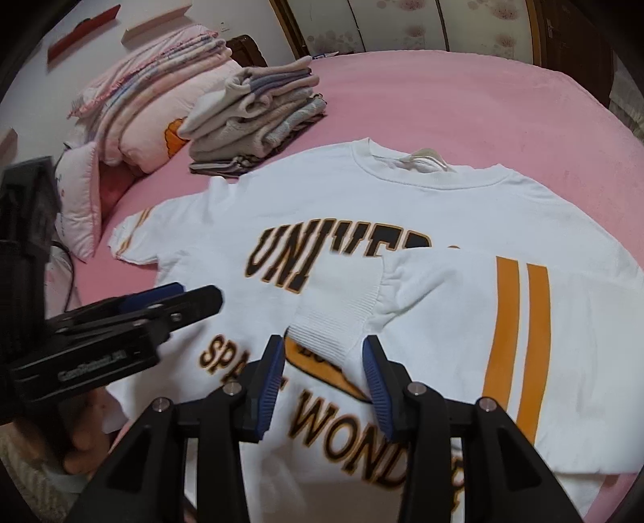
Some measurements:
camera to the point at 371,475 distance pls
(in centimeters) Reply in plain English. 11.1cm from the camera.
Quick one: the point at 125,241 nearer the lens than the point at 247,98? Nope
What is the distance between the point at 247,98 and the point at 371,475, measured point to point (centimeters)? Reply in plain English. About 45.7cm apart.
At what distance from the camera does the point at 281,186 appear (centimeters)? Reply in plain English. 29.3cm from the camera.
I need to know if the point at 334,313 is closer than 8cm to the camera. Nope
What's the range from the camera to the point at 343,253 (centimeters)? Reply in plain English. 21.1cm or so.
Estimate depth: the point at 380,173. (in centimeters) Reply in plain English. That's 24.5cm.
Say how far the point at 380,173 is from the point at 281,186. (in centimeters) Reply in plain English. ~12.5cm
